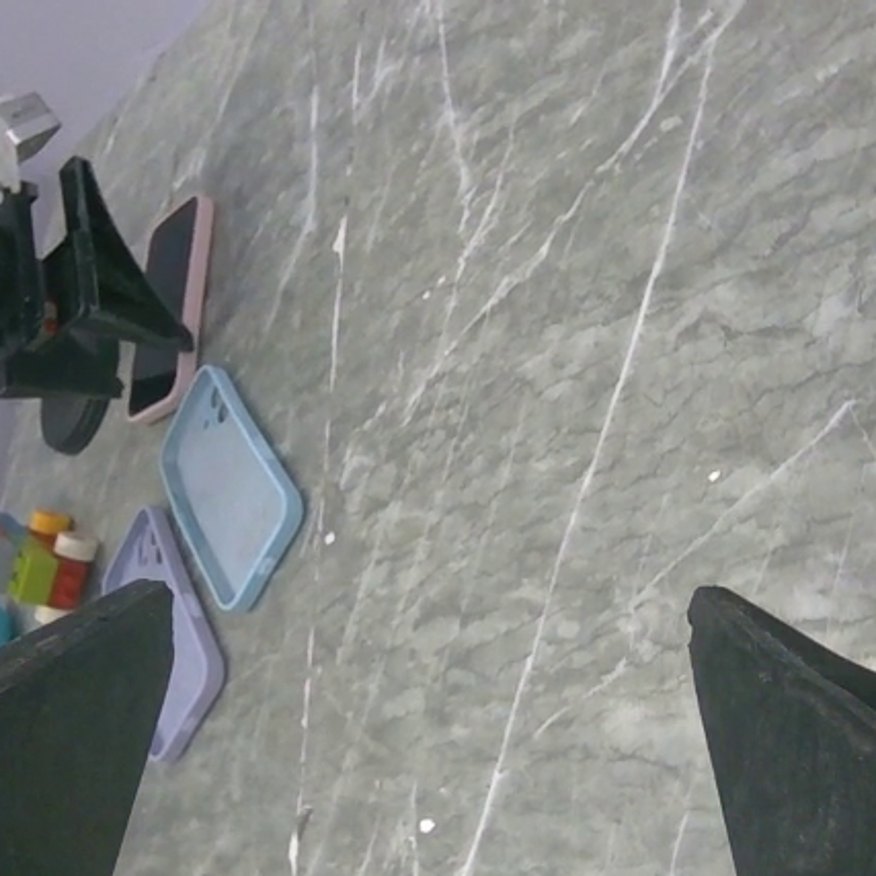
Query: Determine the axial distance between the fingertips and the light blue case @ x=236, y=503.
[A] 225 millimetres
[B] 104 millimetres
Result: A
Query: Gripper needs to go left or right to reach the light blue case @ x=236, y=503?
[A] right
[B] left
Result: B
